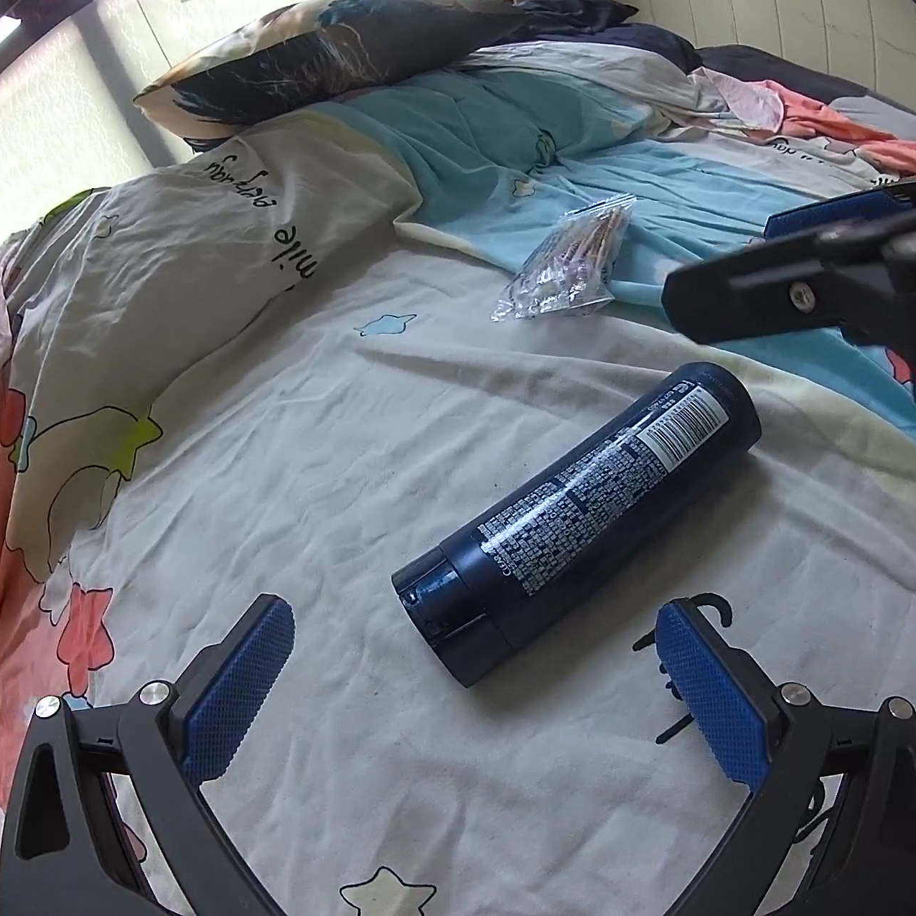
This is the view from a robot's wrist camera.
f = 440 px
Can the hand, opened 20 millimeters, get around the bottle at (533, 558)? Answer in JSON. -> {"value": false}
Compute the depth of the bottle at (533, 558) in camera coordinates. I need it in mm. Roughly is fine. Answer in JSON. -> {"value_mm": 117}
